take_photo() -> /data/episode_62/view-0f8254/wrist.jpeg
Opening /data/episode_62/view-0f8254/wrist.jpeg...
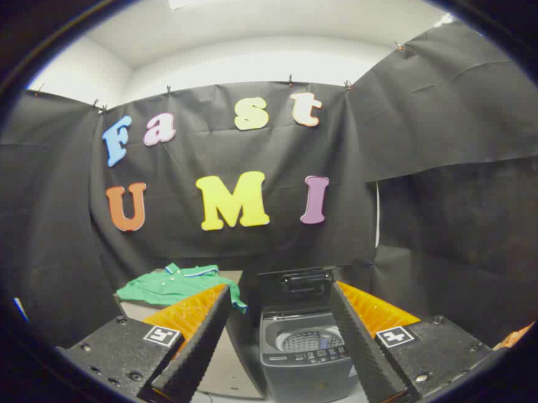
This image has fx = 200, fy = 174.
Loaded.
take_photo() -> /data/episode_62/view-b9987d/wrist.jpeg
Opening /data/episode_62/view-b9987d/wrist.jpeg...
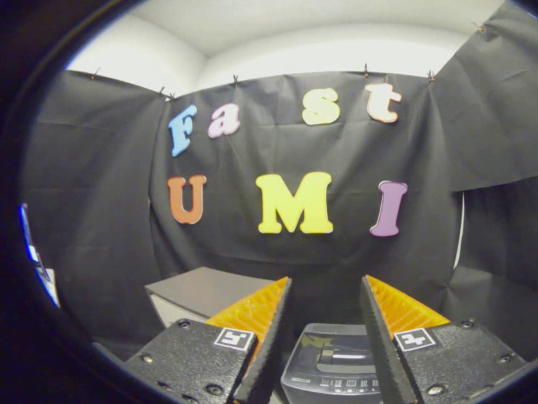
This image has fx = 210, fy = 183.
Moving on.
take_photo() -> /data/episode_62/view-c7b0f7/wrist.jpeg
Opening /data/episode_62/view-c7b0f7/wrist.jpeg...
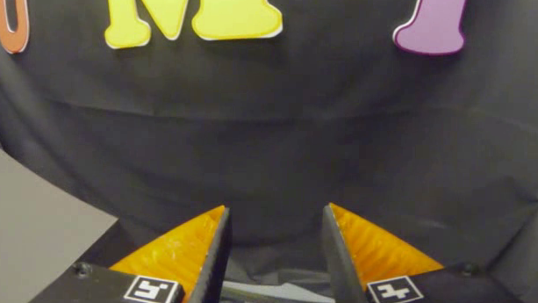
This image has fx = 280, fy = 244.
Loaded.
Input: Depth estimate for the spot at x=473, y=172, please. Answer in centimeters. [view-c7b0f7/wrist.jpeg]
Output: Roughly 46.0cm from the viewpoint.
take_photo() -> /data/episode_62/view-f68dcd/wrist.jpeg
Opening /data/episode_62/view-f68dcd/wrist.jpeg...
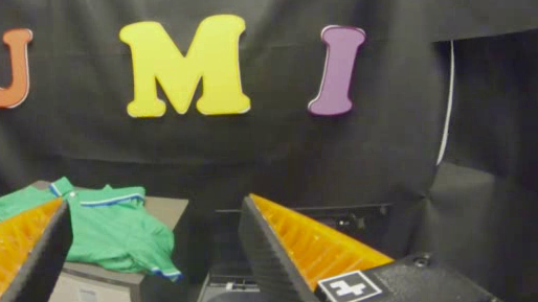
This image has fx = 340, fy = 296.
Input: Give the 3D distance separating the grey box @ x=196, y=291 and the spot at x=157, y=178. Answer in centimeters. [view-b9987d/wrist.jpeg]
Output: Straight line: 94.3cm.
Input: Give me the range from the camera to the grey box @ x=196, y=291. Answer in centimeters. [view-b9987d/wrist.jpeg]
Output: The camera is 52.4cm from the grey box @ x=196, y=291.
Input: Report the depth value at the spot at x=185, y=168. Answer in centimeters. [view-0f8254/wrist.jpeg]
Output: Roughly 93.1cm from the viewpoint.
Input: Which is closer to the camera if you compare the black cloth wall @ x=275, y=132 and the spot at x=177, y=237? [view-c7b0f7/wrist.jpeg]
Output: Going with the spot at x=177, y=237.
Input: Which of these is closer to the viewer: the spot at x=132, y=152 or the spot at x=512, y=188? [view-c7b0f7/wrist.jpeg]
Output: The spot at x=512, y=188 is closer.
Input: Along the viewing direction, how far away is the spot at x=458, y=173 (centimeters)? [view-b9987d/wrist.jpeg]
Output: 51.3cm.
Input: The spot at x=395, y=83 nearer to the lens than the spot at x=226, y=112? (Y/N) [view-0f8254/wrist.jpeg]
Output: Y
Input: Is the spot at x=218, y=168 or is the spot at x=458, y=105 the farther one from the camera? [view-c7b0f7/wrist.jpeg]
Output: Farther: the spot at x=218, y=168
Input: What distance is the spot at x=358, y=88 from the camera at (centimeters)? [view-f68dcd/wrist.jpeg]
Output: That's 92.7cm.
